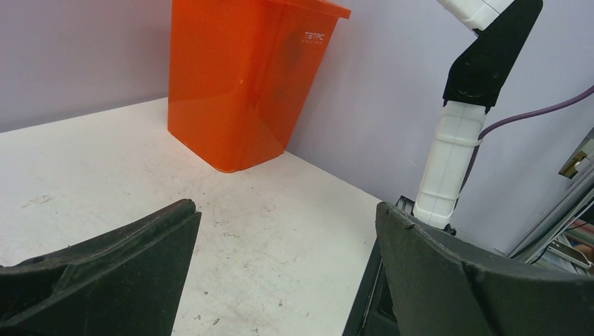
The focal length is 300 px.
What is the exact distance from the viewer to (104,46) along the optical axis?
66.4 cm

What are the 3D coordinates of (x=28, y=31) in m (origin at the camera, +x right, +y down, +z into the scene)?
(-0.474, -0.249, 0.532)

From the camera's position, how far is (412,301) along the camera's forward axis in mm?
102

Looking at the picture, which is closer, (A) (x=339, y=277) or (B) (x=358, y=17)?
(A) (x=339, y=277)

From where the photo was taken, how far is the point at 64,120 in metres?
0.642

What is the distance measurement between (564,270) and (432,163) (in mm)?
714

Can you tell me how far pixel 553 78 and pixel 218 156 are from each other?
2.273 feet

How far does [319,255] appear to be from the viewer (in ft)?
1.818

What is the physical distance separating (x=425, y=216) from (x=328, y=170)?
43.3 centimetres

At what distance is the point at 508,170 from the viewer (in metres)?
0.689

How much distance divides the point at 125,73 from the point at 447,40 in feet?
2.481

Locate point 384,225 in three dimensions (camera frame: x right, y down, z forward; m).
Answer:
(0.040, 0.024, 0.135)

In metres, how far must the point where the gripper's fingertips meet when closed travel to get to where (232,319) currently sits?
0.323

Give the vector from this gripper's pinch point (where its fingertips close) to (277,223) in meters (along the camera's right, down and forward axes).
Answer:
(-0.029, 0.084, 0.439)

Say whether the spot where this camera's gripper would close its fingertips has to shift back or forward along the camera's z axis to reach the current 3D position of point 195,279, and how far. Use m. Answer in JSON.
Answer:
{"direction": "forward", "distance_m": 0.286}

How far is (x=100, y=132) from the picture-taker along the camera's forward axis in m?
0.649

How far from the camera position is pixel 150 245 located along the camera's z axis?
10.1 cm

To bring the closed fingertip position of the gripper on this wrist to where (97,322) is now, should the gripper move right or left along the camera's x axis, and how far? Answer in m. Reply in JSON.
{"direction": "left", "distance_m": 0.044}

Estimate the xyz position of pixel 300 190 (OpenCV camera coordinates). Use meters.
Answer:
(0.013, 0.044, 0.709)

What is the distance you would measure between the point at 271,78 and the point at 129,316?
0.537 metres

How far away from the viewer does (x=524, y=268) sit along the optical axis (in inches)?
2.81

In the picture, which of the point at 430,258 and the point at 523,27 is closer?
the point at 430,258

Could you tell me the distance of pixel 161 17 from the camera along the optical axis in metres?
0.760

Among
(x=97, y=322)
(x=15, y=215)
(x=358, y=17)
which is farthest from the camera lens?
(x=358, y=17)

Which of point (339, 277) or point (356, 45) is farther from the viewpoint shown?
point (356, 45)

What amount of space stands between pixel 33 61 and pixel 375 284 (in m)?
0.751

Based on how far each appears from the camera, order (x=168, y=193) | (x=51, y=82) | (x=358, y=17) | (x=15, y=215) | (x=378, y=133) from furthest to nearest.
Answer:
1. (x=378, y=133)
2. (x=358, y=17)
3. (x=51, y=82)
4. (x=168, y=193)
5. (x=15, y=215)
